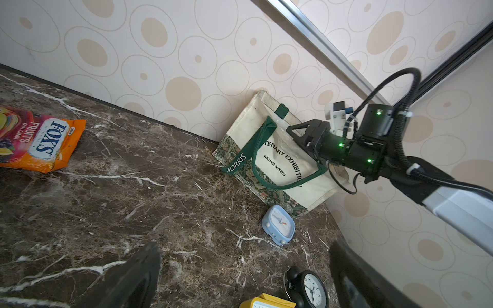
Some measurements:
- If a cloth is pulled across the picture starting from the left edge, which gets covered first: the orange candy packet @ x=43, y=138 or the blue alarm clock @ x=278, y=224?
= the orange candy packet
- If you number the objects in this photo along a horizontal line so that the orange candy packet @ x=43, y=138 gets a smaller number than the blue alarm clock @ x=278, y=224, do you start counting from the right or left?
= left
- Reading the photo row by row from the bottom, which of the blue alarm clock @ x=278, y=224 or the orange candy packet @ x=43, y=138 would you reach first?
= the blue alarm clock
